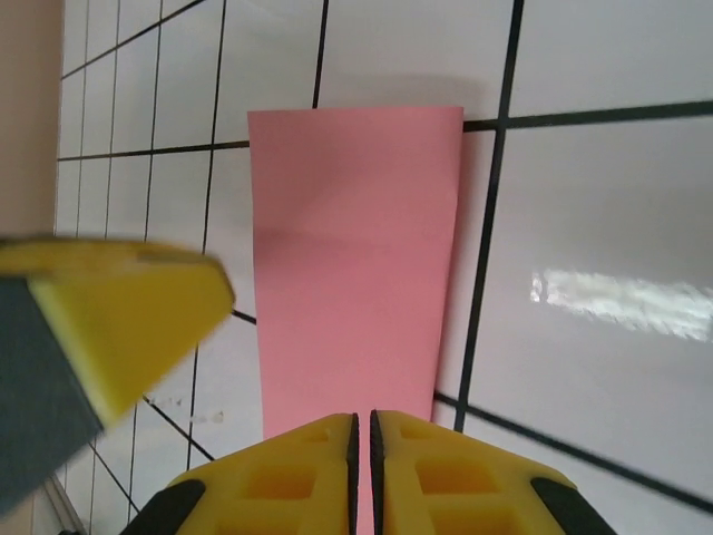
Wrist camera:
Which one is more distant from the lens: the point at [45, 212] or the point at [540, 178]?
the point at [45, 212]
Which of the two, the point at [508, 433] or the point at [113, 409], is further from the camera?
the point at [508, 433]
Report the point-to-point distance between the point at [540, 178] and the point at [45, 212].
approx. 654 mm
